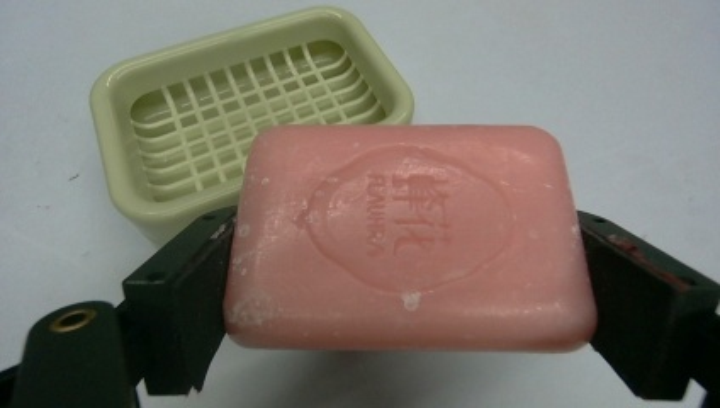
Question: Can you tell me whether the surface at <19, 107> or the surface at <394, 97> is closer to the camera? Answer in a sentence.
Answer: It's the surface at <394, 97>.

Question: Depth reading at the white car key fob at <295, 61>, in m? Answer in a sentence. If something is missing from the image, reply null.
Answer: null

Question: Point to a pale green soap dish, then give the depth in m. If something is missing from the image, reply null.
Answer: <247, 102>, 0.172 meters

Question: distance camera the surface at <367, 192>
Answer in m. Answer in a sentence.
Answer: That's 0.078 meters.

